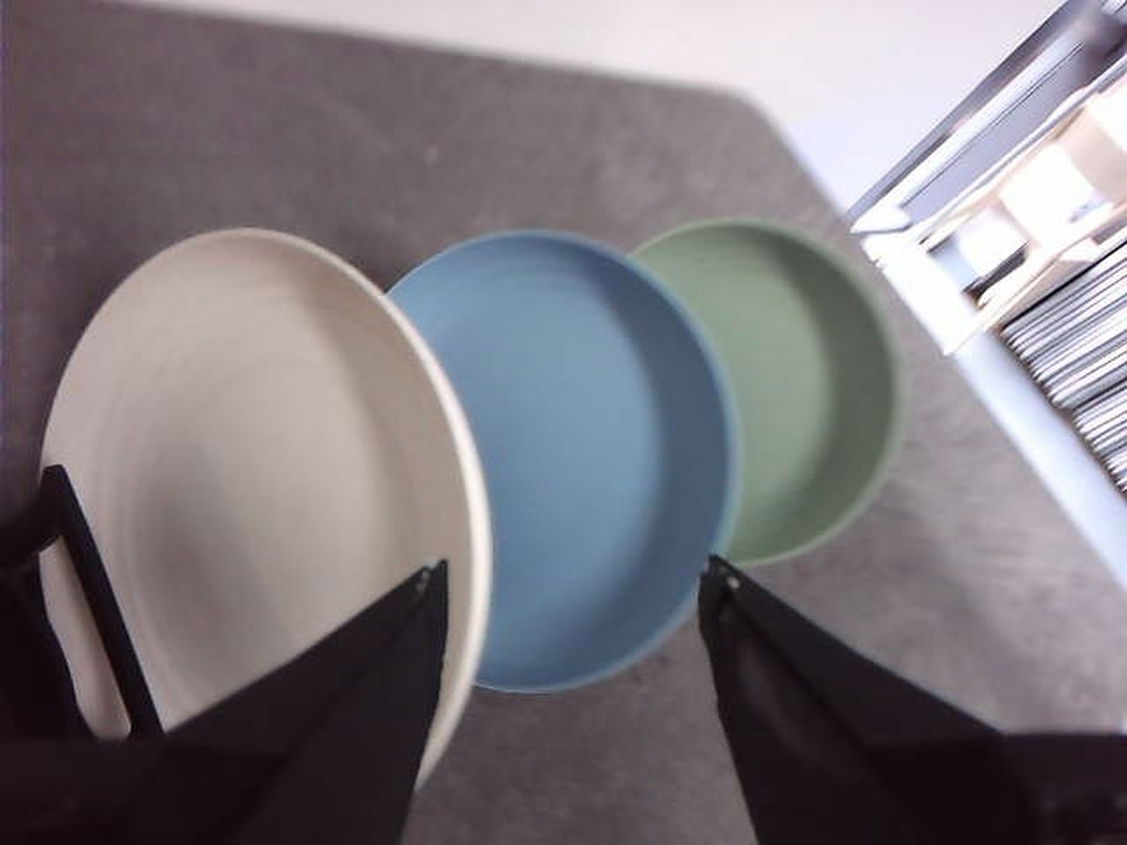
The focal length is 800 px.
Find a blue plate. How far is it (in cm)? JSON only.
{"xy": [589, 382], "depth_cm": 36.4}
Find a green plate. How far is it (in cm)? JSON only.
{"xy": [796, 326], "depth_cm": 45.8}
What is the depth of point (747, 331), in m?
0.469
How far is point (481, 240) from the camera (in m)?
0.360
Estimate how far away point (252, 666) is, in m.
0.287
